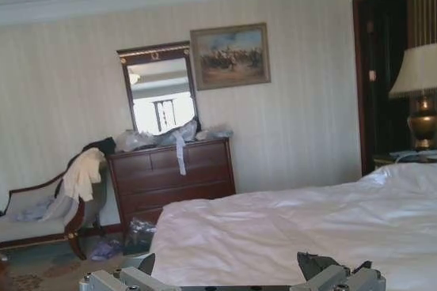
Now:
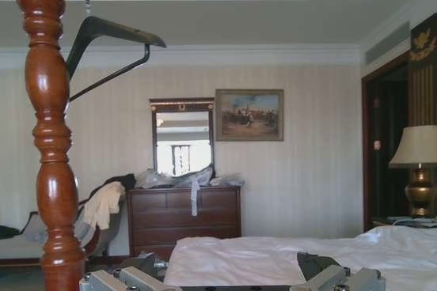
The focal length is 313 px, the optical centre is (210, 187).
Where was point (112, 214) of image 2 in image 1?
[93, 184]
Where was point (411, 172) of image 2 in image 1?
[412, 101]
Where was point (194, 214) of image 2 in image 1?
[183, 173]
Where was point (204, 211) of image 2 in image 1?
[193, 168]
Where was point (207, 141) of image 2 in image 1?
[189, 92]
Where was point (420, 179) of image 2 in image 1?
[424, 107]
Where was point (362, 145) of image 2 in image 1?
[355, 76]
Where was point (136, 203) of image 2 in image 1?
[119, 169]
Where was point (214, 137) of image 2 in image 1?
[195, 87]
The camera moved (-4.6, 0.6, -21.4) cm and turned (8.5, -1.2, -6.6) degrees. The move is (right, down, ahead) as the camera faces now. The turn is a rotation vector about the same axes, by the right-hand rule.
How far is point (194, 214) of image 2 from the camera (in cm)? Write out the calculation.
Same point in image 1: (183, 173)
Lens distortion: small
With the camera's turn undone = (183, 173) rotated by (-8.5, 1.2, 6.6) degrees = (189, 217)
Shift in x = 189 − 194 = -5 px, too small to triangulate
Depth by eye ≈ 322.3 cm
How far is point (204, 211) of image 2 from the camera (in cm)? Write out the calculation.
Same point in image 1: (193, 168)
Lens distortion: small
With the camera's turn undone = (193, 168) rotated by (-8.5, 1.2, 6.6) degrees = (199, 213)
Shift in x = 199 − 204 = -5 px, too small to triangulate
Depth by eye ≈ 325.6 cm
